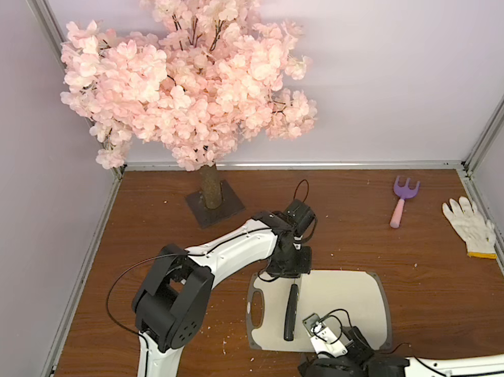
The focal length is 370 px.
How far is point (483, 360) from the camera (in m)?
0.482
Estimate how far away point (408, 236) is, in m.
1.050
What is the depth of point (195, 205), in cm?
113.7
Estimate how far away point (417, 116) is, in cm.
111.0
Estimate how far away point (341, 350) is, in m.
0.677
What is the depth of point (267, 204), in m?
1.141
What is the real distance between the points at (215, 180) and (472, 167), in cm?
85.6
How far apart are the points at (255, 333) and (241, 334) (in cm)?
3.5
